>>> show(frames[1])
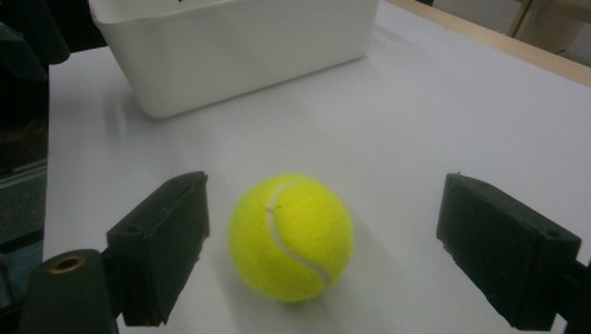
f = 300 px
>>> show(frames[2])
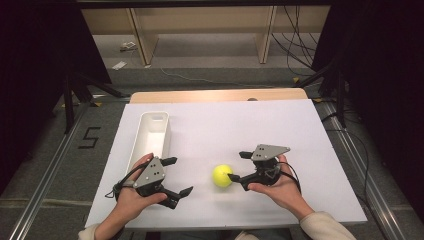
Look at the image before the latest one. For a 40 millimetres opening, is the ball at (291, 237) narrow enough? no
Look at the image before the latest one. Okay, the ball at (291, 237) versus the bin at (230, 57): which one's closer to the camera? Closer: the ball
